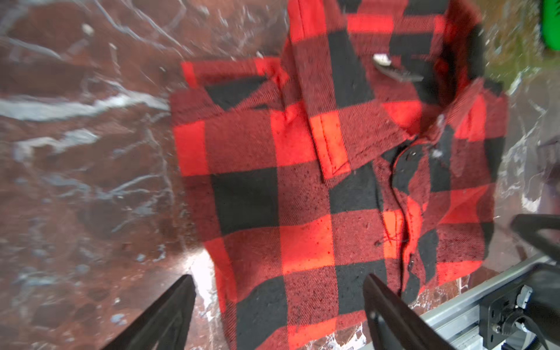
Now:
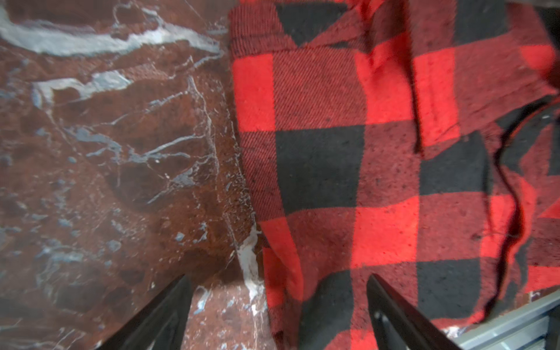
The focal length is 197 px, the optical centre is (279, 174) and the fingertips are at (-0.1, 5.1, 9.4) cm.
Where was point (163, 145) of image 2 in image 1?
[125, 184]
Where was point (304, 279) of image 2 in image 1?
[237, 285]
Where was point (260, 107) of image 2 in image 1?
[196, 158]
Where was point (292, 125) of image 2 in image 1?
[221, 170]
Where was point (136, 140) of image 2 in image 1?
[102, 181]
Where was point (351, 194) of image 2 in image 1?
[274, 217]
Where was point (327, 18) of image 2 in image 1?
[249, 88]
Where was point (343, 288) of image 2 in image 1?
[277, 291]
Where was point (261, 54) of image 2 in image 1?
[194, 121]
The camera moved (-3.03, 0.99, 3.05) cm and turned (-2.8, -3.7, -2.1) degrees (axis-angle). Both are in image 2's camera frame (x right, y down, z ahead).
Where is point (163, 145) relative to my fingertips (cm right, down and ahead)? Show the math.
Match in image 1: (125, 184)
Lens distortion: small, but non-square pixels can throw off triangulation
Estimated depth ~ 9.9 cm
Right of the camera = (x - centre x) * depth / focal length = (163 - 279) * 9.9 / 197 = -5.8 cm
Down from the camera = (y - centre y) * depth / focal length = (145 - 174) * 9.9 / 197 = -1.5 cm
Offset = (right, down, depth) - fingertips = (-5.8, -1.5, 9.9) - (-0.1, 5.1, 9.4) = (-5.7, -6.6, 0.5) cm
Between the fingers? no
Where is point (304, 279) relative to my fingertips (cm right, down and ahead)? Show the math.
Match in image 1: (237, 285)
Lens distortion: small
Corrected for the turn = (237, 285) rotated by (2.8, 3.7, 2.1) degrees = (247, 270)
Shift in x = 247 - 304 = -57 px
Pixels from centre = 247 - 279 = -32 px
Depth = (focal length * move right - pixels from centre * move ahead) / shift = (197 * (-3.03) - (-32) * 3.05) / (-57) = (-596.91 - (-97.6)) / (-57) = -499.31 / (-57) = 8.8 cm
Right of the camera ~ 1.1 cm
Down from the camera ~ 4.4 cm
Offset = (right, down, depth) - fingertips = (1.1, 4.4, 8.8) - (-0.1, 5.1, 9.4) = (1.2, -0.7, -0.6) cm
Between the fingers? yes
